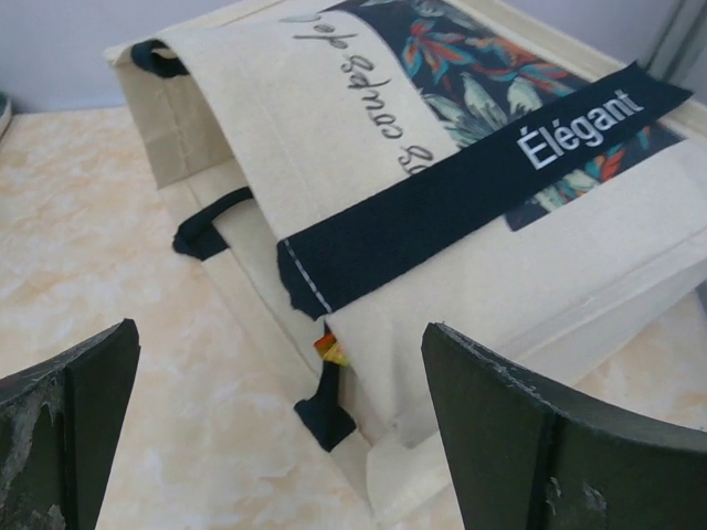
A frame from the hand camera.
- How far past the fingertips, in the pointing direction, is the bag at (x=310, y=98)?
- roughly 0.129 m
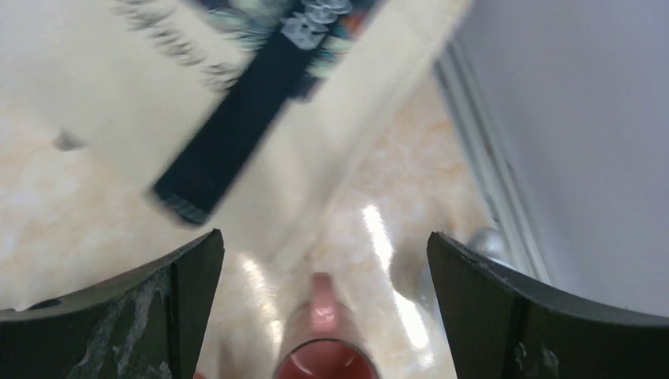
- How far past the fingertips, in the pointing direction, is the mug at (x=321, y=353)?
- roughly 0.022 m
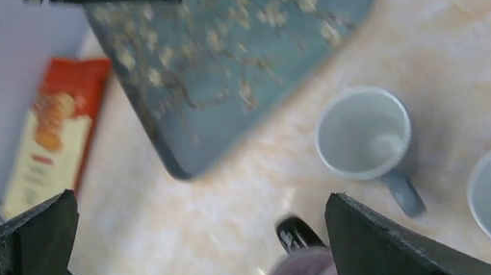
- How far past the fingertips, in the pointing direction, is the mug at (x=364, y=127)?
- roughly 0.149 m
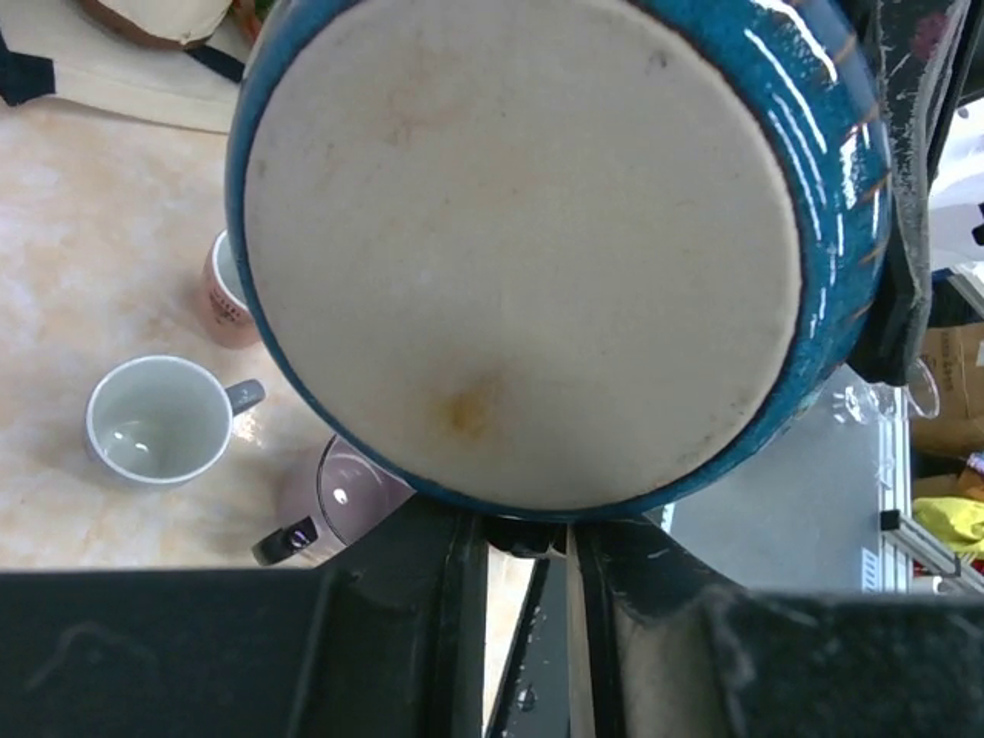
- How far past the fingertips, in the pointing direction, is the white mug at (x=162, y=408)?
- roughly 0.143 m
